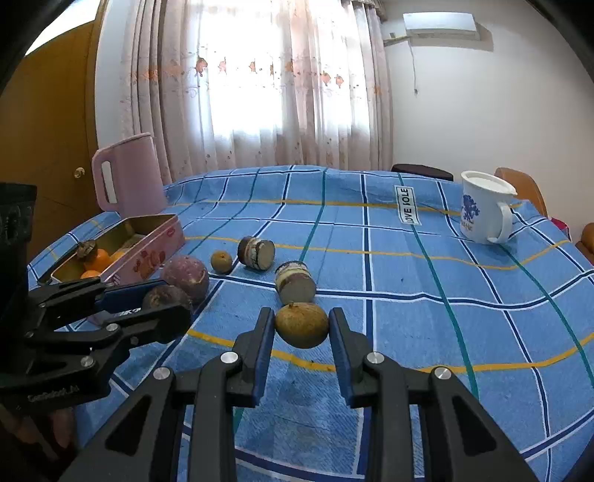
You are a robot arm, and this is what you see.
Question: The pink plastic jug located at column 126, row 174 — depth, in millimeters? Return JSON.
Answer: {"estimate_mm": 404}

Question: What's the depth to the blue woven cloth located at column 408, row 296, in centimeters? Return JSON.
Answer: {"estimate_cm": 19.1}

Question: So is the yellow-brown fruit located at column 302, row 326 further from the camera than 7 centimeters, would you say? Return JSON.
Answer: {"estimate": true}

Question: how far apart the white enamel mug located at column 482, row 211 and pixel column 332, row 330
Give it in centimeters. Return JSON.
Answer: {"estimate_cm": 30.7}

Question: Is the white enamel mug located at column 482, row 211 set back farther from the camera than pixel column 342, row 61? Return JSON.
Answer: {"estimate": false}

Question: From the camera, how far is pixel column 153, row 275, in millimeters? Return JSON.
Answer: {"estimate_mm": 251}

